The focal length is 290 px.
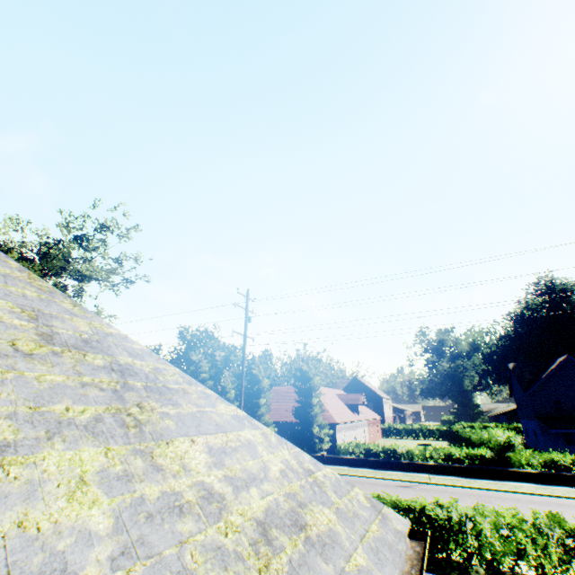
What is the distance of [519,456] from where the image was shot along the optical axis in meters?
21.5

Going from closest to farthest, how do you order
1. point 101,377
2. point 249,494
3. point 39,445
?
1. point 39,445
2. point 249,494
3. point 101,377

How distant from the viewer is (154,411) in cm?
244

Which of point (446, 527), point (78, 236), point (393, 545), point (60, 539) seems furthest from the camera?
point (78, 236)

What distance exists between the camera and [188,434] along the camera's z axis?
8.05ft

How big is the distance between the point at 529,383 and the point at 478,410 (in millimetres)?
48684

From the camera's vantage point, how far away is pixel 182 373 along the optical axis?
11.2ft

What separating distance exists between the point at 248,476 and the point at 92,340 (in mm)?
1978

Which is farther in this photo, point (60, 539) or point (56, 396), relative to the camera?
point (56, 396)

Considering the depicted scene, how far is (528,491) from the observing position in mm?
17859

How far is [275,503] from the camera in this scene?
7.72 ft

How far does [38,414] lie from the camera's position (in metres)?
1.74

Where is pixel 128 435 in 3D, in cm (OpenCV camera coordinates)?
(-113, 104, 203)

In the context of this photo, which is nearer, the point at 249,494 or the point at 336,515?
the point at 249,494

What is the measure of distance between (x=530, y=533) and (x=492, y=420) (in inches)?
3223

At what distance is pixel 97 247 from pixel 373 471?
91.5 ft

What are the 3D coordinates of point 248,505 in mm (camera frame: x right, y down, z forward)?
(-292, 1627, 2146)

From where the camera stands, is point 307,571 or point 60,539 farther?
point 307,571

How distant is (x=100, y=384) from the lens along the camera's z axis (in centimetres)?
233

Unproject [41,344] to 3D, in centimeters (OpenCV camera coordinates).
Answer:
(-198, 46, 232)

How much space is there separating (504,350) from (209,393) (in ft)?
216

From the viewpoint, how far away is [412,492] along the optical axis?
58.7ft

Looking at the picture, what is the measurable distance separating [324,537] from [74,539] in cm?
189
